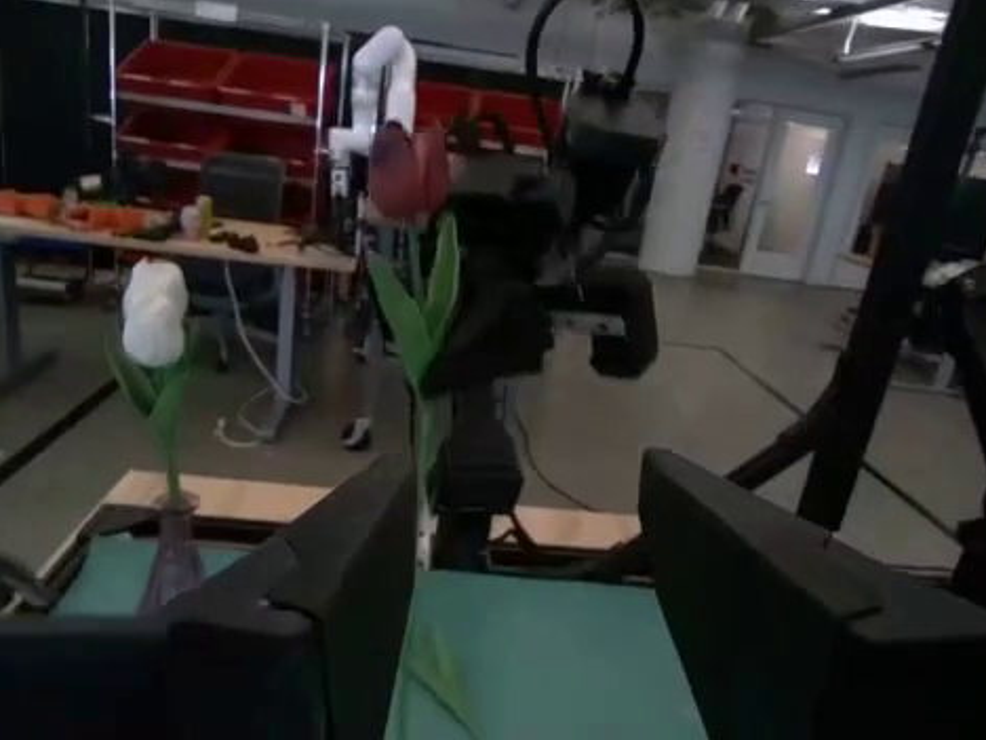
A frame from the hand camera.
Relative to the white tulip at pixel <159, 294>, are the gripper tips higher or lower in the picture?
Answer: lower
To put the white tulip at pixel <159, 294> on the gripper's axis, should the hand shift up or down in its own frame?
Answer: down
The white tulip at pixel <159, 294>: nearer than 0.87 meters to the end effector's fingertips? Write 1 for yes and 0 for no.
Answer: 1
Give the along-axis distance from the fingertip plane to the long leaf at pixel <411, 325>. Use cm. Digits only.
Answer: 23.8
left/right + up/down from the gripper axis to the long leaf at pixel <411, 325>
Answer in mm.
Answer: left 43 and down 44
